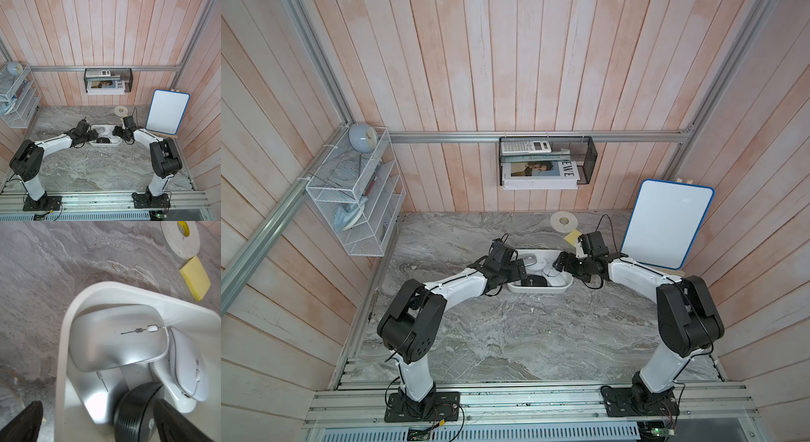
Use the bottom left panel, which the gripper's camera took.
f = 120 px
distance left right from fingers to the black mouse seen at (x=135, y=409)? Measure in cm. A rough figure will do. Right 4 centimeters
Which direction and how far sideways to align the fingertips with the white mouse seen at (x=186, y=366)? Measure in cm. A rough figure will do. Right 11 centimeters
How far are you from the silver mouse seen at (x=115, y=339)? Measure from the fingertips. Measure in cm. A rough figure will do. 6 centimeters
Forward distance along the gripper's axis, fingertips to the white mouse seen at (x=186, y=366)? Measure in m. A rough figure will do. 0.06 meters
